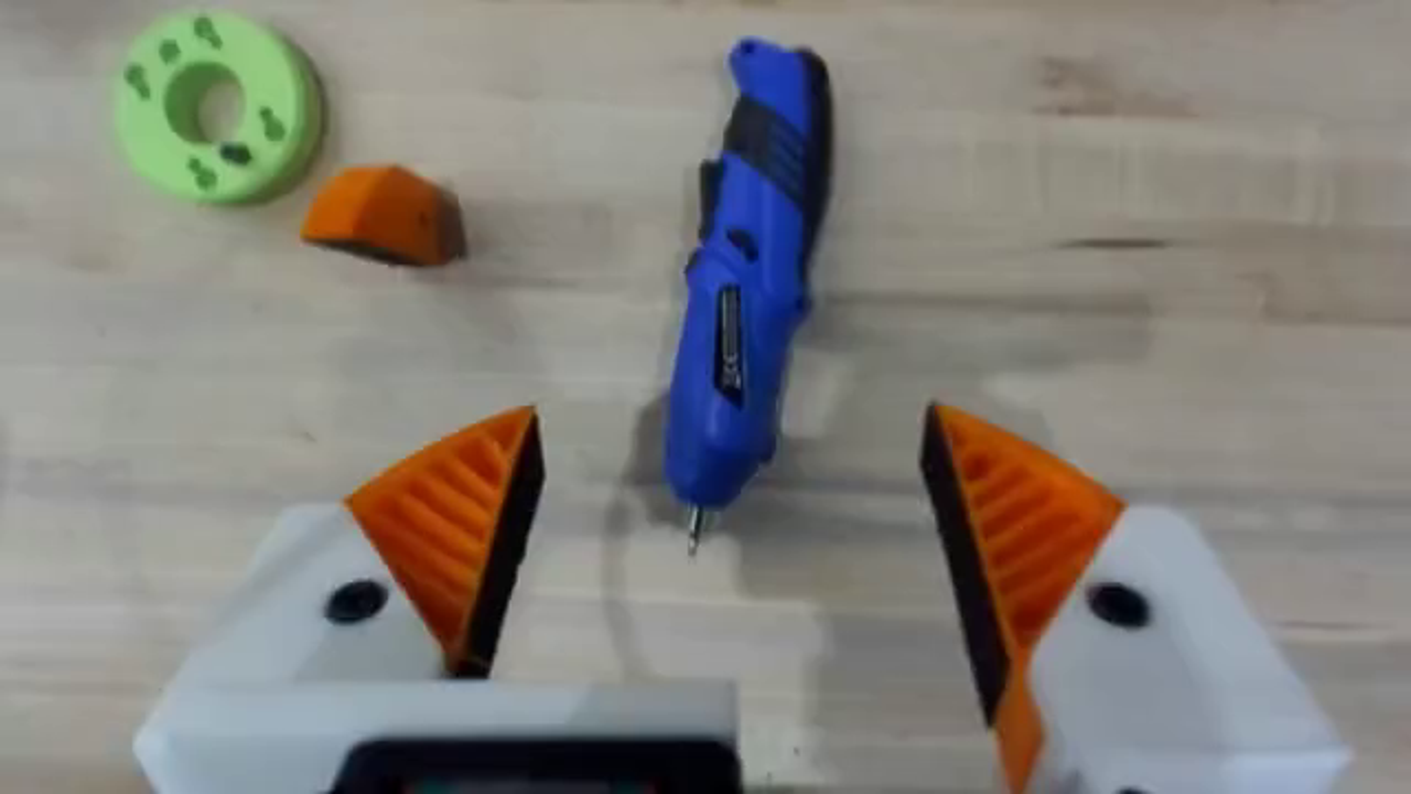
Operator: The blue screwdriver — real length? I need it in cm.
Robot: 19.5 centimetres
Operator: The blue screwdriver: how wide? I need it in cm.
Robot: 5.3 centimetres
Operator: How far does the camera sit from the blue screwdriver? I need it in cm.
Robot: 33.5 centimetres
